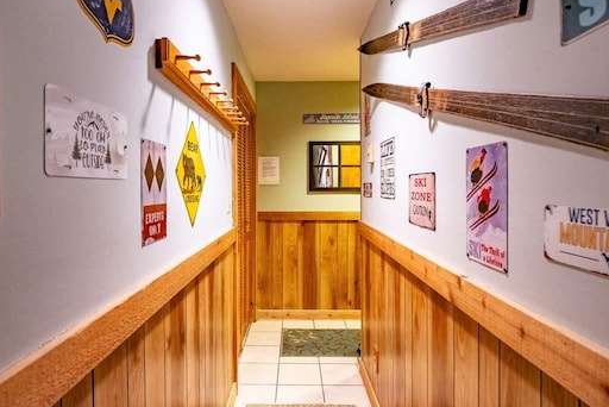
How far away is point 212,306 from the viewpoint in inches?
73.7

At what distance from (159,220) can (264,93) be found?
3013 millimetres

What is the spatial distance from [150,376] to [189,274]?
35 centimetres

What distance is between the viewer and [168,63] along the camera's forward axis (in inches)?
45.1

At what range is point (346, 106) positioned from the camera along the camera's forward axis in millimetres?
3910

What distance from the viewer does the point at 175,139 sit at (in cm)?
132

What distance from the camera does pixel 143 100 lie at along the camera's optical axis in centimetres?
106

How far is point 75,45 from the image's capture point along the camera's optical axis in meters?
0.74

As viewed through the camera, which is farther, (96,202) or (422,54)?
(422,54)

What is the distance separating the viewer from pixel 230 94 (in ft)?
7.82

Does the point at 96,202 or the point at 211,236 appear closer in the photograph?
the point at 96,202

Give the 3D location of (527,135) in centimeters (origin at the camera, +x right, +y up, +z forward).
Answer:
(48, 15, 80)

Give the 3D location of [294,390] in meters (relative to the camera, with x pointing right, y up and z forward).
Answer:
(-0.06, -1.22, 2.59)

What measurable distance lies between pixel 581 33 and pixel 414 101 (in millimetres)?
839

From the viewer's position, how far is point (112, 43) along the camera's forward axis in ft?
2.90

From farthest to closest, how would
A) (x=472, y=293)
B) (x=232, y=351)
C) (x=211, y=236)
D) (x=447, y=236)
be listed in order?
(x=232, y=351) → (x=211, y=236) → (x=447, y=236) → (x=472, y=293)

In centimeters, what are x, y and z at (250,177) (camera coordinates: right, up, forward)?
(-50, 25, 366)

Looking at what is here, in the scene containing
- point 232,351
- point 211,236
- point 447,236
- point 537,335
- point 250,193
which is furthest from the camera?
point 250,193

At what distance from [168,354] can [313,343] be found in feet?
7.38

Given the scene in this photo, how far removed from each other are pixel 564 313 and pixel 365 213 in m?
1.95

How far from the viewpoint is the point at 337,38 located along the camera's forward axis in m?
2.78

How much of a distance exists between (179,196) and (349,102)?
114 inches

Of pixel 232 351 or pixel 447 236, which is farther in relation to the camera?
pixel 232 351
